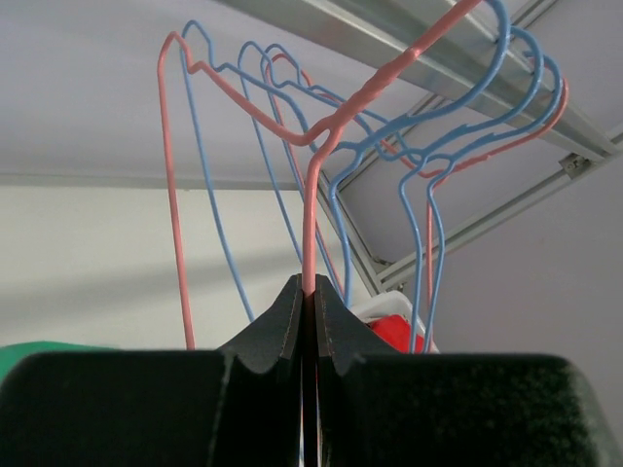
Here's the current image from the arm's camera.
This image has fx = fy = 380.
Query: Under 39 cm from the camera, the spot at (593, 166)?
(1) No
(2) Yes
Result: (1)
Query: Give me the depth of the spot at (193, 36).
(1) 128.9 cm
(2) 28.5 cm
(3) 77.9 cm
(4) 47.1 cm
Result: (4)
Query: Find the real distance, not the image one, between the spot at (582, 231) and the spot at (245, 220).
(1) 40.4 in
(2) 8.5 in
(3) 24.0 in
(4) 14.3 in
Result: (3)
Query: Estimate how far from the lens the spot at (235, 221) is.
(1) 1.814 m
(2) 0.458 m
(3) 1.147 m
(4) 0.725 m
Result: (4)
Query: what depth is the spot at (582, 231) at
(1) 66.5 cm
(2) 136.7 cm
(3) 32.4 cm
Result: (1)
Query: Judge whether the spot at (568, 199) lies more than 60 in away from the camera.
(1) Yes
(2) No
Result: (2)
